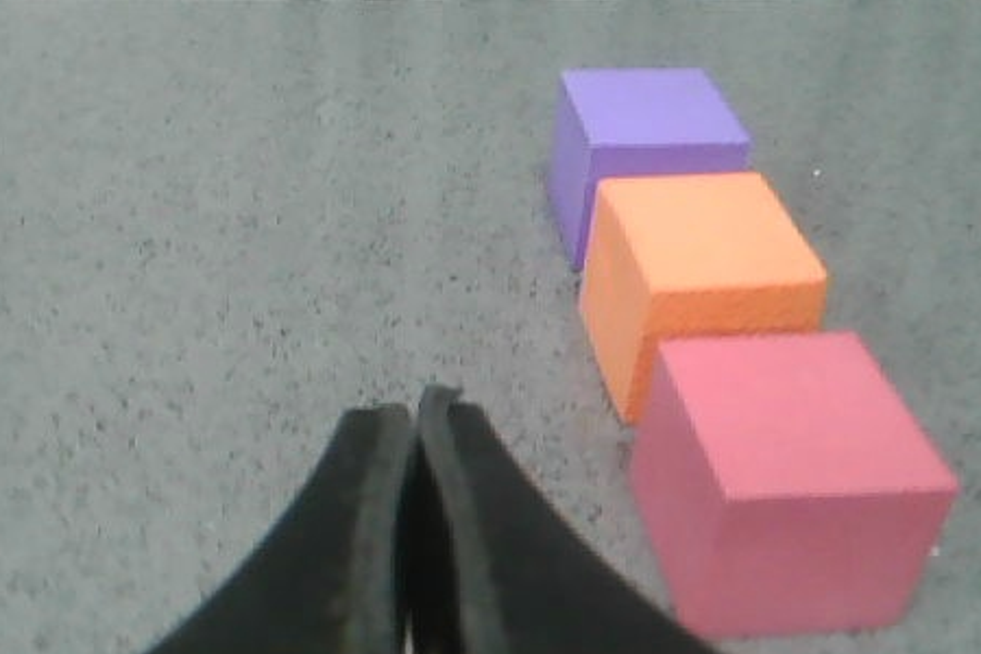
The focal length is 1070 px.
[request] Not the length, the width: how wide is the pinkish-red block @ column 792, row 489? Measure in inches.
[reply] 3.5 inches
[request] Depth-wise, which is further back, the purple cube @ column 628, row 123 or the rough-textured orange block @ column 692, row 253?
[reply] the purple cube
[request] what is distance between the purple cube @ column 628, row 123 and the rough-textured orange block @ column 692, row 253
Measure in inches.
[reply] 3.3 inches
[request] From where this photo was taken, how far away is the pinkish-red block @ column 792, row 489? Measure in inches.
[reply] 10.3 inches
